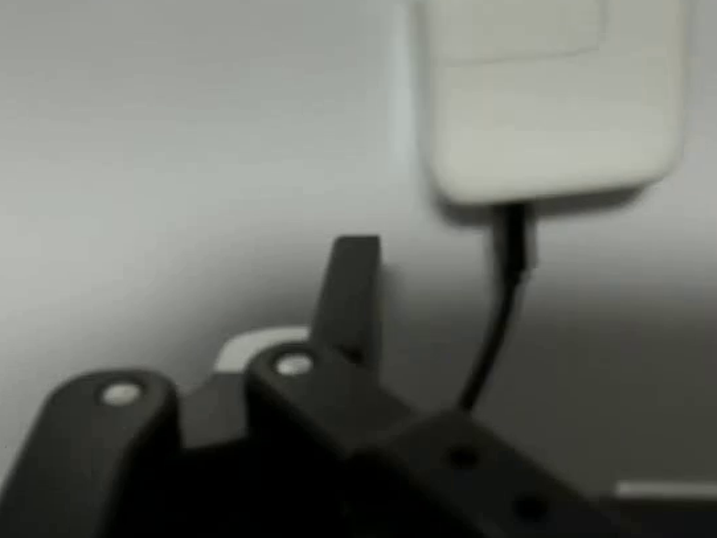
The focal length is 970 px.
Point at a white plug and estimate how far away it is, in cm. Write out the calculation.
Position in the image: (552, 1)
Endpoints: (415, 19), (687, 1)
Size in pixels = sqrt((687 - 415)^2 + (19 - 1)^2) = 273 px
Real size ≈ 4.9 cm
Depth = focal length * real size / size in pixels = 970 * 4.9 / 273 = 17.4 cm
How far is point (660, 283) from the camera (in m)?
0.217
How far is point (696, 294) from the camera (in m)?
0.219
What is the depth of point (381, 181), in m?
0.195
